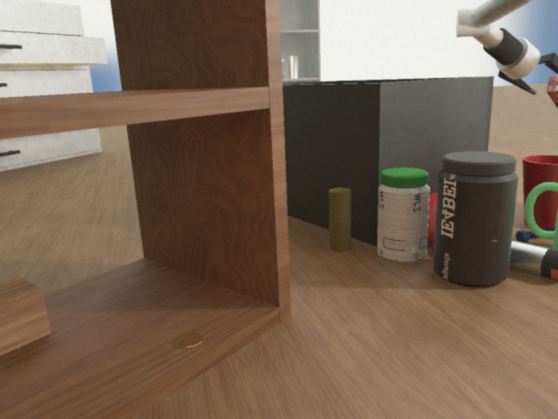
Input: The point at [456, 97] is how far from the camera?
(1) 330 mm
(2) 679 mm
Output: 2
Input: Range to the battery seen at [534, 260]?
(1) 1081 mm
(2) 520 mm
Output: 2
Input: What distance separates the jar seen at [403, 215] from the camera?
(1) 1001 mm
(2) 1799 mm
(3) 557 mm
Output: 3
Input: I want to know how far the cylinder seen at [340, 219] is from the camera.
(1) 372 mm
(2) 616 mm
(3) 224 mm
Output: 2
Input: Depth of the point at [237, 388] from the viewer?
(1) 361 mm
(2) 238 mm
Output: 1
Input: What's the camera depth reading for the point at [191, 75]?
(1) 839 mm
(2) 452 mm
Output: 2
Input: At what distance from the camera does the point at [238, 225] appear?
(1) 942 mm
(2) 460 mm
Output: 2
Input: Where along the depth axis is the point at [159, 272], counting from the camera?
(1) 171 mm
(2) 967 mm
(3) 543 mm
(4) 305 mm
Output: 3
